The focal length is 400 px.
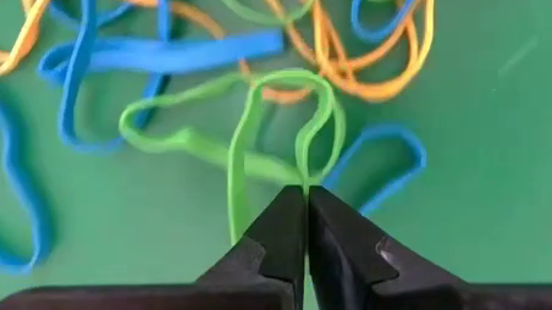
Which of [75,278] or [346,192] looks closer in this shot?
[346,192]

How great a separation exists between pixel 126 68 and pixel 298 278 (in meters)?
0.099

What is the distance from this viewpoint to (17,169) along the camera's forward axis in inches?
5.63

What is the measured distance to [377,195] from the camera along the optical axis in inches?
5.03

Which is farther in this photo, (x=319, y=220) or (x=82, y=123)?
(x=82, y=123)

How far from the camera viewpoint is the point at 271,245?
0.234 ft

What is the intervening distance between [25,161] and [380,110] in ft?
0.425

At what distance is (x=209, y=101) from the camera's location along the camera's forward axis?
0.132 metres

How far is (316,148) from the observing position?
0.427 ft

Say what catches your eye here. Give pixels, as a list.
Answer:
- green rubber band (270, 133)

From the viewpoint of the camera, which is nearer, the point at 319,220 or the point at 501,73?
the point at 319,220

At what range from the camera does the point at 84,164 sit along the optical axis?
0.470 ft

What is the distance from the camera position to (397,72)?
4.74 inches

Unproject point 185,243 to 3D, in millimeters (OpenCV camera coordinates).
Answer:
(-33, 32, 145)

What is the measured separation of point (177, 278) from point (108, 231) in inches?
1.24

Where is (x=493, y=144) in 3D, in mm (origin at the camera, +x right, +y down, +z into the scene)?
(67, -3, 123)

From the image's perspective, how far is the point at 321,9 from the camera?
113mm

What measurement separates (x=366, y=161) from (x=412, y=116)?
0.020 metres
